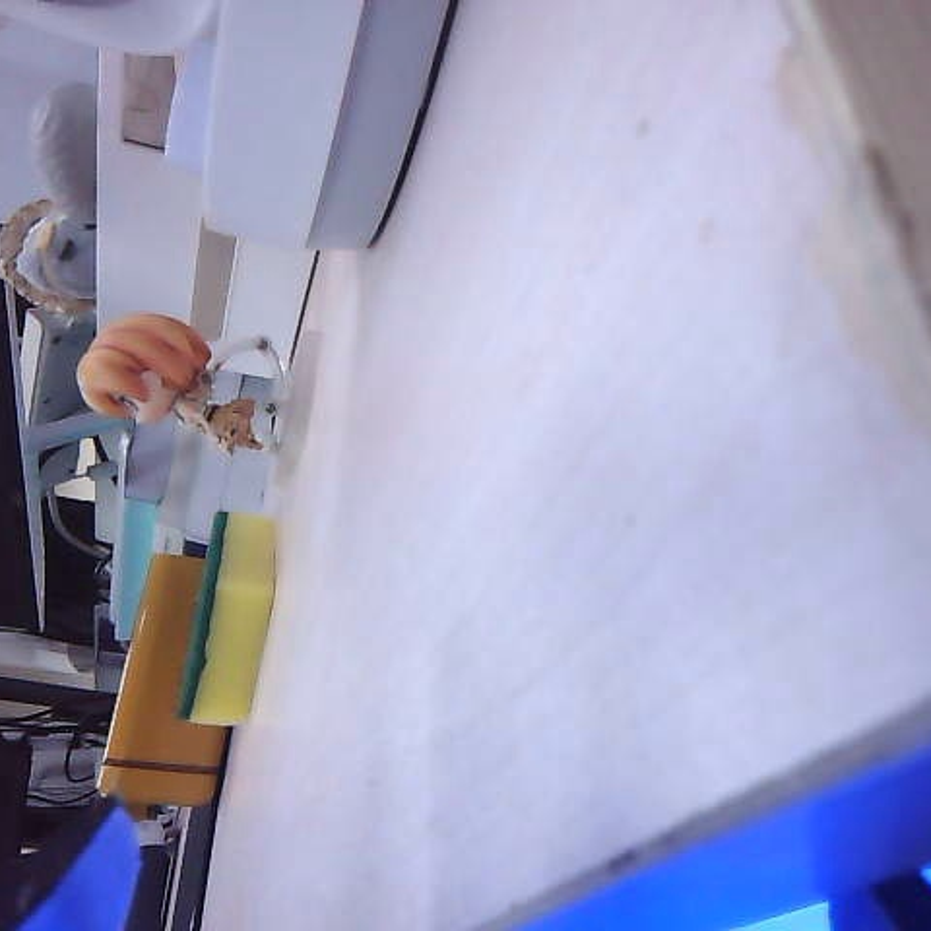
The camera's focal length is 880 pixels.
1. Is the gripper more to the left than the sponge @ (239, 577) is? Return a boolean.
False
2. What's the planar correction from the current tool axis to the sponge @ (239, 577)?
Shift 5.7 in to the left and 7.1 in down.
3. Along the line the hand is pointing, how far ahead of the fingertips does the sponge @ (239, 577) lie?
Close to 10.2 in.
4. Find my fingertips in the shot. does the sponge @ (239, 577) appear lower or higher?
The sponge @ (239, 577) is higher in the shot.
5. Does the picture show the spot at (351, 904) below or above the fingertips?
In the picture, the spot at (351, 904) is below the fingertips.
